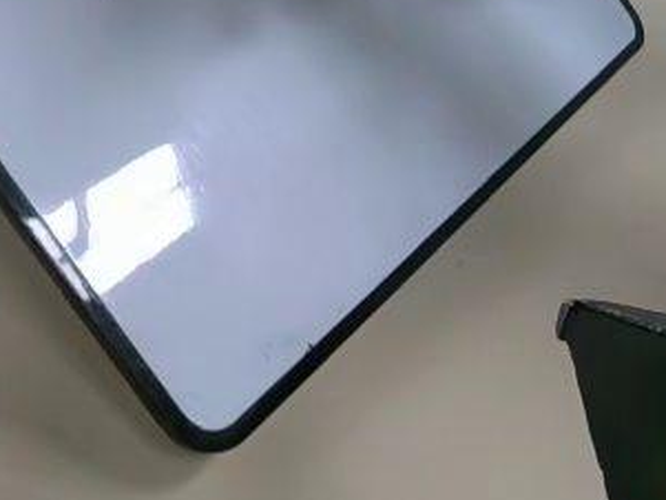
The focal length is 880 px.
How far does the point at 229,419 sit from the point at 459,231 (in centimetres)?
11.5

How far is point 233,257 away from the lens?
208mm

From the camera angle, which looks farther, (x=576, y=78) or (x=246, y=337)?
(x=576, y=78)

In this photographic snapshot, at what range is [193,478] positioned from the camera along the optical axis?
0.197 m

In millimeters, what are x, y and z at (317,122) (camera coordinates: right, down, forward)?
(-5, -35, 240)

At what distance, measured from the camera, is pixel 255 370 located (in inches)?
7.97

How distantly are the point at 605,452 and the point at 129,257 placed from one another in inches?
4.64

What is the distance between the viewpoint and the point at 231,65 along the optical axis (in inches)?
8.87

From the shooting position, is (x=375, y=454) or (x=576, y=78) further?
(x=576, y=78)

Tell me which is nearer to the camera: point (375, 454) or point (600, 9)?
point (375, 454)

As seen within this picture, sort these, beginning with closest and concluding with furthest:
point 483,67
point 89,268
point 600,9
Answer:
point 89,268, point 483,67, point 600,9

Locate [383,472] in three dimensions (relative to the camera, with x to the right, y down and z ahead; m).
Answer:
(0.012, 0.053, 0.210)

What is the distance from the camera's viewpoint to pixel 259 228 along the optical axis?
0.709 feet

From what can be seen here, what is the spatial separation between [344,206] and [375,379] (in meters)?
0.047

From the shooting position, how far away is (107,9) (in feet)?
0.669

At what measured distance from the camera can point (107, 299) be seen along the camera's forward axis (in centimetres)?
18.2

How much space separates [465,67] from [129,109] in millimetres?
132

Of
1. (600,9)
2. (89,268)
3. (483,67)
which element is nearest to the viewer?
(89,268)

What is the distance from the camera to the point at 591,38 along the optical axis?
0.351m

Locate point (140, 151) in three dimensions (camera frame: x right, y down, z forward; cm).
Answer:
(-4.5, -2.3, 19.9)

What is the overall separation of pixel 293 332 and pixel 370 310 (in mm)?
26

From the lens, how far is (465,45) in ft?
0.969

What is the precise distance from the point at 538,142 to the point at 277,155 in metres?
0.117
